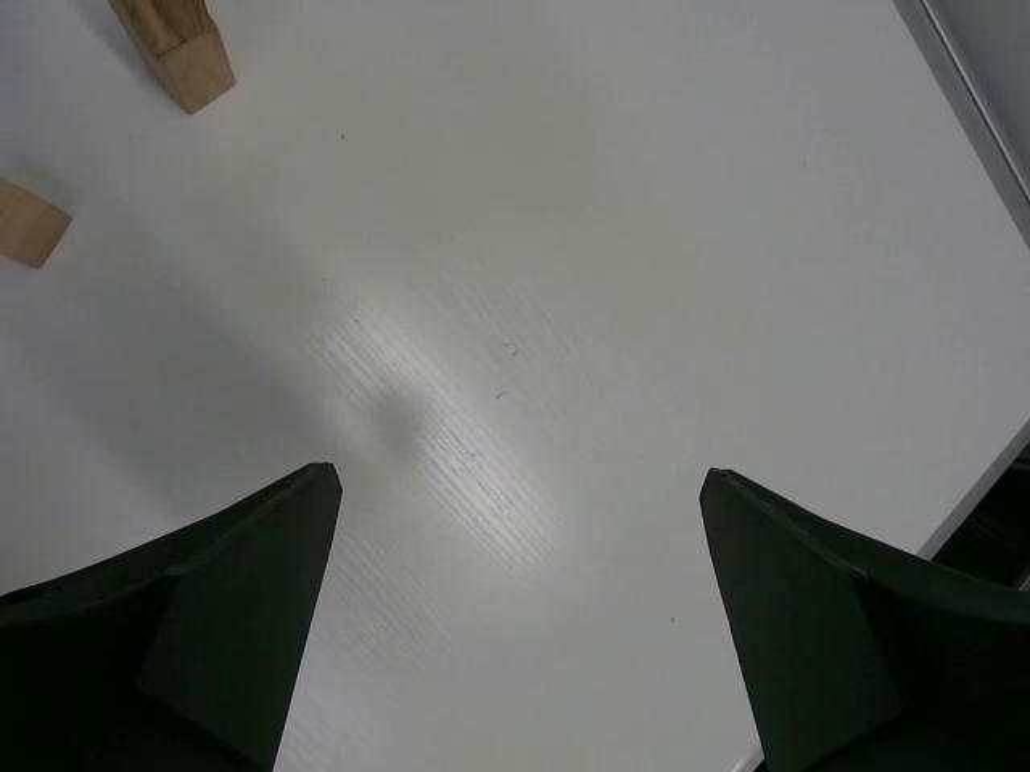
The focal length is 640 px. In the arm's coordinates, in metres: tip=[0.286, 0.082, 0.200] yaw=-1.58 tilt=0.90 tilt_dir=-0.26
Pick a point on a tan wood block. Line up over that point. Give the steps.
Tan wood block: pixel (34, 224)
Spot straight below the gripper: (403, 434)
Offset right in the image: about -0.165 m
Offset up in the image: about 0.097 m
Image right, in the arm's axes = (cos(yaw), sin(yaw)) = (cos(-1.58), sin(-1.58)) = (-0.009, -1.000)
Image up, in the arm's axes = (-sin(yaw), cos(yaw)) = (1.000, -0.009)
Move = offset right * image right + offset up * image up = -0.165 * (-0.009, -1.000) + 0.097 * (1.000, -0.009) = (0.098, 0.164) m
Target = tip + move = (0.286, 0.082) + (0.098, 0.164) = (0.384, 0.246) m
Length of the move = sqrt(0.098^2 + 0.164^2) = 0.191 m
Lined up before moving (within 0.02 m)? 0.191 >= 0.02, so no
